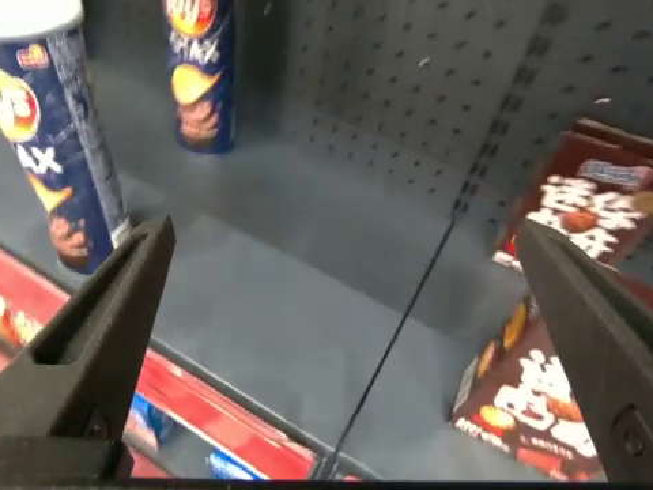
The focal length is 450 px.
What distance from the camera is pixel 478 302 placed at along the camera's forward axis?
39.3 centimetres

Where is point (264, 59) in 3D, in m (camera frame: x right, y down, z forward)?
(-0.070, -0.208, 0.493)

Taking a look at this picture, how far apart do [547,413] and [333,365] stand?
0.146m

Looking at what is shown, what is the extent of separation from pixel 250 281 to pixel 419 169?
0.223 meters

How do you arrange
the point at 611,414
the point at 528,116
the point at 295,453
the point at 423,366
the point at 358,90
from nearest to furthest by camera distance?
the point at 611,414
the point at 295,453
the point at 423,366
the point at 528,116
the point at 358,90

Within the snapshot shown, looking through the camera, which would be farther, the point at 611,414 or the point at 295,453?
the point at 295,453

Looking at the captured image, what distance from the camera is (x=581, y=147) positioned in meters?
0.351

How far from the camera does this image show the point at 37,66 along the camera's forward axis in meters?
0.232

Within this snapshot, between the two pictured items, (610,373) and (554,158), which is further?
(554,158)

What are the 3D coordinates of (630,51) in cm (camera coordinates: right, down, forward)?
(23.2, -14.8, 33.9)

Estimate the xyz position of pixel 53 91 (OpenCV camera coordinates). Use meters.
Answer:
(-0.155, -0.087, 0.245)

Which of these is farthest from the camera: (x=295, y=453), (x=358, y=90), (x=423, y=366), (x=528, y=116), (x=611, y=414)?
(x=358, y=90)

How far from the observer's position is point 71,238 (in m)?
0.334

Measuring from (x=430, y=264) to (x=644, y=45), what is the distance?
235mm

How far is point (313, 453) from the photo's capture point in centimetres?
29.9

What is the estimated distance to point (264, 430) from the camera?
304mm

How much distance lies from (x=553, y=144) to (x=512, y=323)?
0.213 meters

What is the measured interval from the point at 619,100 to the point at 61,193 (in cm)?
43.4

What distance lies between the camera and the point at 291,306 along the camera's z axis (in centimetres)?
36.8

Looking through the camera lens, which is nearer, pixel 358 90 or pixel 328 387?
pixel 328 387

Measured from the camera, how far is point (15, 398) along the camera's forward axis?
0.067 meters

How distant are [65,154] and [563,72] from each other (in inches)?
15.15

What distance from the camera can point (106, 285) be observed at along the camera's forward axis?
0.306 feet
